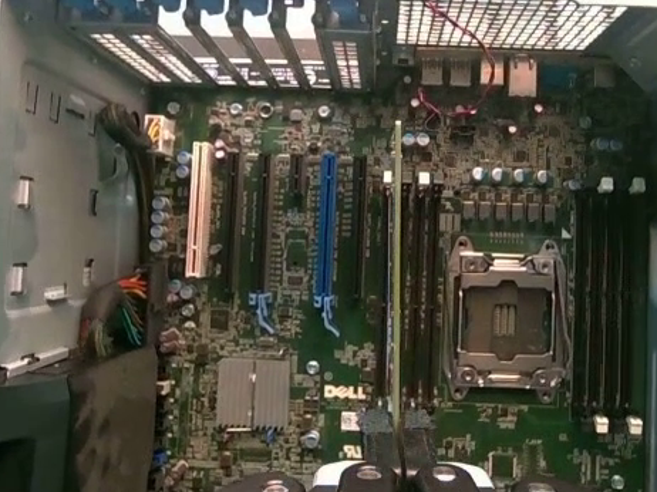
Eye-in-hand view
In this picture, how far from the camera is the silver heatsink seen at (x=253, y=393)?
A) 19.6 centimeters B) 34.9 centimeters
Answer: B)
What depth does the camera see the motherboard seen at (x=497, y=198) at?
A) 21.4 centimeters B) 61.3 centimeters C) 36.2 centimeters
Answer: C)
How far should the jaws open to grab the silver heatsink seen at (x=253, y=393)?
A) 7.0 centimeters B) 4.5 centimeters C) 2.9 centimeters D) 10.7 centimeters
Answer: B)
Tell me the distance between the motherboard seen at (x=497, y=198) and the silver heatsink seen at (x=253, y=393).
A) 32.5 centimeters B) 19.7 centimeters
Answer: B)
